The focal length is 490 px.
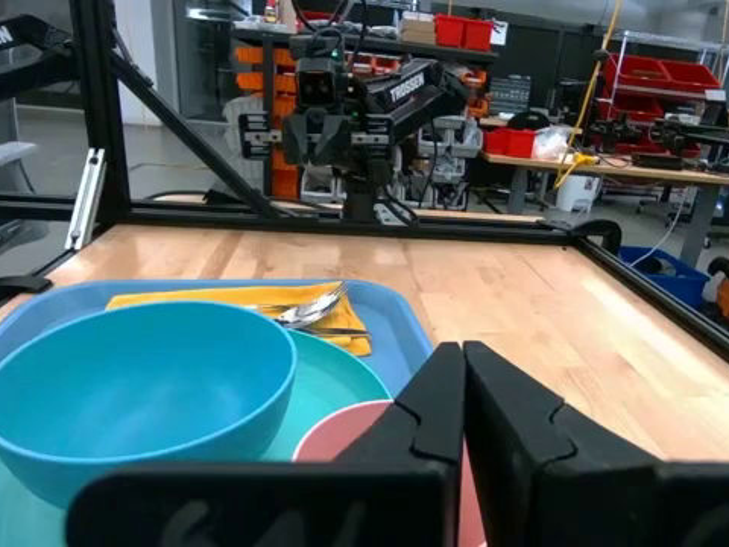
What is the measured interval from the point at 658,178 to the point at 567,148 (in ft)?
1.528

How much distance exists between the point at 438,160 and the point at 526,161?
1.409ft

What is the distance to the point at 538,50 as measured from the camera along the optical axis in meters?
4.528

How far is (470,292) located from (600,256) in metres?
0.291

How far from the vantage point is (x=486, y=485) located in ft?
0.262

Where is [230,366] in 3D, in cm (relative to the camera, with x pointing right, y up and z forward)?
(-8.9, -6.3, 33.9)

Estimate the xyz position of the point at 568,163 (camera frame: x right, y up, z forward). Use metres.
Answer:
(1.012, 0.546, 2.334)

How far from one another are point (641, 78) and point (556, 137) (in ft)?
3.933

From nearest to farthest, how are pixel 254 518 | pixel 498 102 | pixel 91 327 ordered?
pixel 254 518 → pixel 91 327 → pixel 498 102

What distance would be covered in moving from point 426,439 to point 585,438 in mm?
20

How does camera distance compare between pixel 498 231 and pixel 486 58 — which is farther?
pixel 486 58

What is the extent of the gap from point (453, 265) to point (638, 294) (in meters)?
0.263

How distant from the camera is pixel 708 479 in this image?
32mm

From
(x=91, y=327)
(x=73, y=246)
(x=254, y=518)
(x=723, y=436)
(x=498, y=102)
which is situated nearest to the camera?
(x=254, y=518)

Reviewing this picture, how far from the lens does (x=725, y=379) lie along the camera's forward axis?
45.9 cm

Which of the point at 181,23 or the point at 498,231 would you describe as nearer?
the point at 498,231

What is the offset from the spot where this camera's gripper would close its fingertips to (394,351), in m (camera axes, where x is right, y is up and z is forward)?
(0.007, -0.052, 0.336)

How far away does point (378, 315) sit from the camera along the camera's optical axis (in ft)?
1.676

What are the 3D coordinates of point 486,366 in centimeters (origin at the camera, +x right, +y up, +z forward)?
(2.2, -1.7, 8.7)

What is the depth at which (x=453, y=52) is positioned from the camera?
2.186m

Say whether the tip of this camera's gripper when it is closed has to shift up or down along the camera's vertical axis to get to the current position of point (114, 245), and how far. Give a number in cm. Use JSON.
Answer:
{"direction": "up", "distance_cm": 5.4}

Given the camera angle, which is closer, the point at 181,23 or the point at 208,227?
the point at 208,227

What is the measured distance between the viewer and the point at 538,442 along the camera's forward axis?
0.060 metres

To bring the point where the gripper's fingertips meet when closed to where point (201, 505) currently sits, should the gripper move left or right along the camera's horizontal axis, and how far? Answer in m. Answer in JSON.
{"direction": "left", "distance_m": 0.033}

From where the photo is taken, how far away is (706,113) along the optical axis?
9.681 feet

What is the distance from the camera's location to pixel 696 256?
9.283 ft

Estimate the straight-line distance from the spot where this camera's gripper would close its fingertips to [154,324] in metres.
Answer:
0.277
